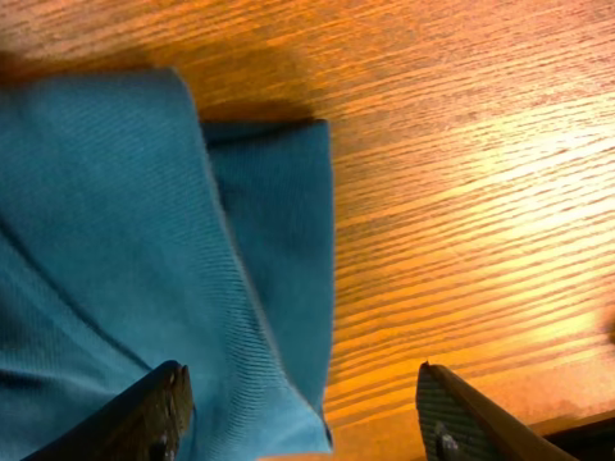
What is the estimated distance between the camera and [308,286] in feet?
0.581

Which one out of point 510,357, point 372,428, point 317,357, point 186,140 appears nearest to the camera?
point 186,140

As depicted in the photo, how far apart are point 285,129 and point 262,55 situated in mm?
27

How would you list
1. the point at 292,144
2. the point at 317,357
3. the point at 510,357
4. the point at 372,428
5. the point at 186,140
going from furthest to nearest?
the point at 372,428, the point at 510,357, the point at 317,357, the point at 292,144, the point at 186,140

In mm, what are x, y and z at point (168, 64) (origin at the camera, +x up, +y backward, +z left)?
(56, -139, 47)

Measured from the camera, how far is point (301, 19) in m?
0.136

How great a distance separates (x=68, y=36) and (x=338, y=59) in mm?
88

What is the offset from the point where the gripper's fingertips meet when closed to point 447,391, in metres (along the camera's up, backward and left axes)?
(0.004, 0.017, -0.027)

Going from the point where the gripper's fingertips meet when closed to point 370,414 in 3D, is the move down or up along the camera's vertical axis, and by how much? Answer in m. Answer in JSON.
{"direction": "down", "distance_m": 0.080}

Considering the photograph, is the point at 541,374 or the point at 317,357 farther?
the point at 541,374

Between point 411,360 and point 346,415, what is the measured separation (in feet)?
0.188

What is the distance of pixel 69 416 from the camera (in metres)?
0.199

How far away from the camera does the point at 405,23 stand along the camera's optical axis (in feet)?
0.461

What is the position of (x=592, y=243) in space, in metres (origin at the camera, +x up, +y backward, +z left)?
(-0.007, -0.204, -0.140)

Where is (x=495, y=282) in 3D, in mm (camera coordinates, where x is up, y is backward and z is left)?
(-26, -210, -95)

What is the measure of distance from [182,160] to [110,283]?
6.8 centimetres

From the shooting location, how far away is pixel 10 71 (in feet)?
0.440

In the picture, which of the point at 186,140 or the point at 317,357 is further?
the point at 317,357

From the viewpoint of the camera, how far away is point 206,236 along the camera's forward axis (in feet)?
0.466

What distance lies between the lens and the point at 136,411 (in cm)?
6.8

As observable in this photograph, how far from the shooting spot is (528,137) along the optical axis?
16.9cm

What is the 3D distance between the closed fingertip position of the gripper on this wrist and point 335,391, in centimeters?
16.0

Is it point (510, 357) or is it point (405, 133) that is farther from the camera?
point (510, 357)

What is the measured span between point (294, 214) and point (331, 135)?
0.110 feet

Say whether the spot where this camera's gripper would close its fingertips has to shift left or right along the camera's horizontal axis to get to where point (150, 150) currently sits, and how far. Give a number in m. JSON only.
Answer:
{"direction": "left", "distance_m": 0.049}

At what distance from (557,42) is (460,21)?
3.9 centimetres

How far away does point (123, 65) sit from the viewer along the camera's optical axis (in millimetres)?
138
